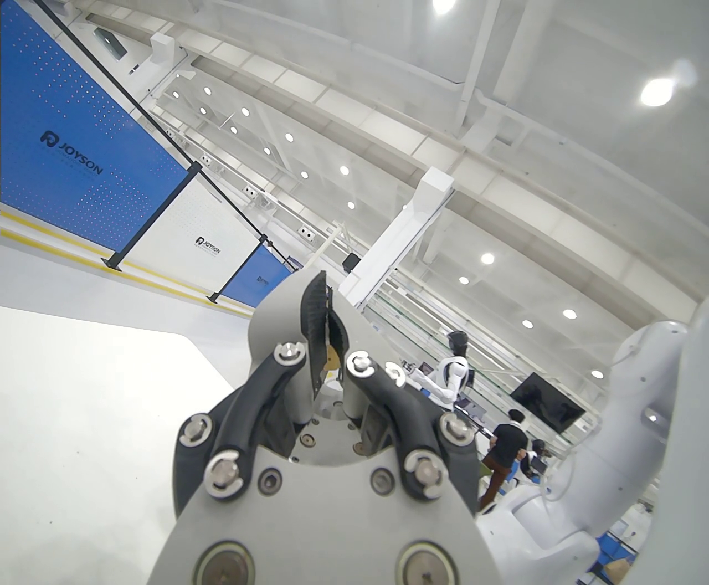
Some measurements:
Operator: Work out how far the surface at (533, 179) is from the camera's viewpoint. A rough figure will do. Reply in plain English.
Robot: The depth at the surface at (533, 179) is 5.0 m.
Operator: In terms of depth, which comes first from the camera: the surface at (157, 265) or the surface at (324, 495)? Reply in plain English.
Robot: Of the surface at (157, 265) and the surface at (324, 495), the camera is closer to the surface at (324, 495).
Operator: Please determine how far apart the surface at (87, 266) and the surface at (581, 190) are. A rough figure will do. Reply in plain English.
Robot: The straight-line distance between the surface at (87, 266) and the surface at (581, 190) is 7.2 m.
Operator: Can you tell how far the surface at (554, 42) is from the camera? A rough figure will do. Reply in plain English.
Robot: In this image, the depth of the surface at (554, 42) is roughly 3.2 m.
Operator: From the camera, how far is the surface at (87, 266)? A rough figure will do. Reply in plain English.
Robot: The photo places the surface at (87, 266) at a depth of 1.9 m.
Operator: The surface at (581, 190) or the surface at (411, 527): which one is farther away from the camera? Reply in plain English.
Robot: For the surface at (581, 190) versus the surface at (411, 527), the deeper object is the surface at (581, 190).
